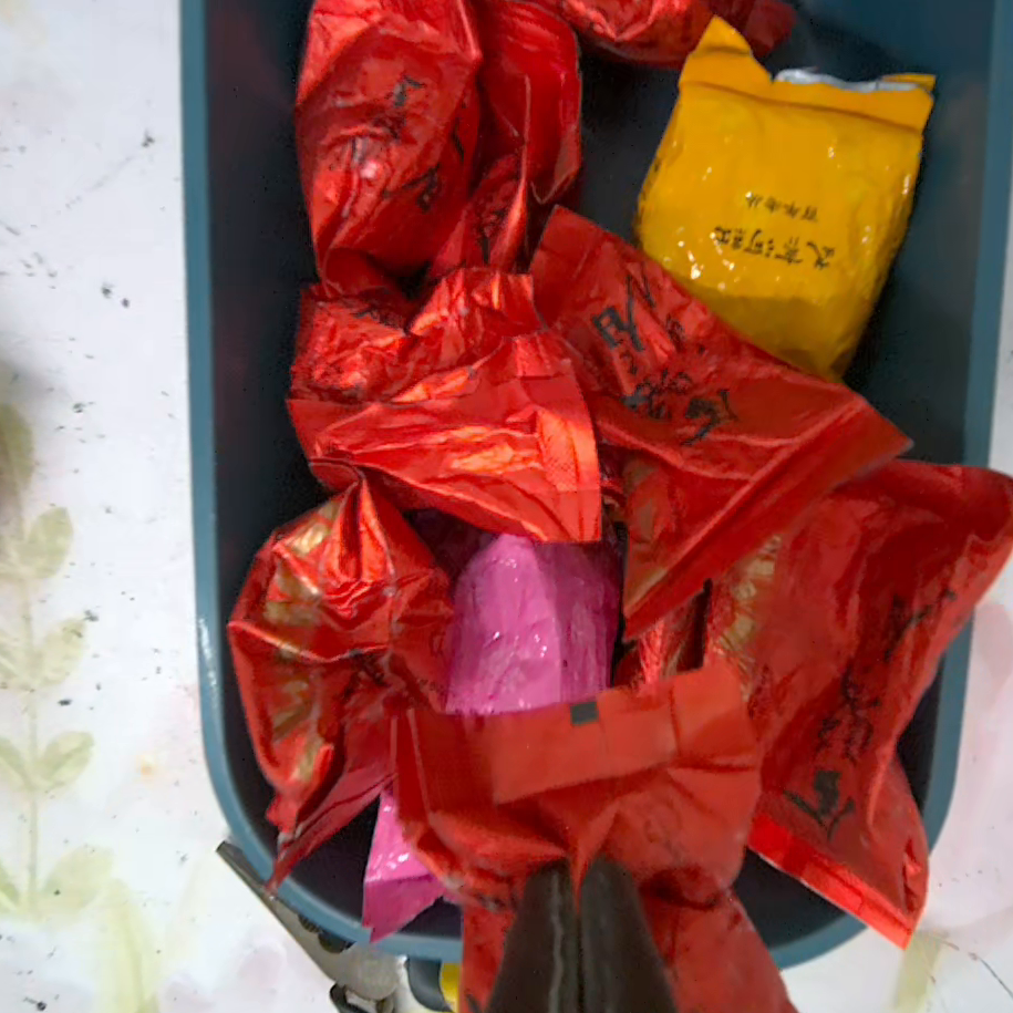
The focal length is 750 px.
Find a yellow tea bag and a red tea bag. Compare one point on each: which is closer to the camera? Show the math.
Yellow tea bag: pixel (774, 200), depth ≈ 16.5 cm
Red tea bag: pixel (730, 435), depth ≈ 13.5 cm
Compare the depths: 13.5 < 16.5
Answer: red tea bag
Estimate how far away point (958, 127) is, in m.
0.152
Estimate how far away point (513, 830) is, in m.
0.090
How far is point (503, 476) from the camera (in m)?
0.155
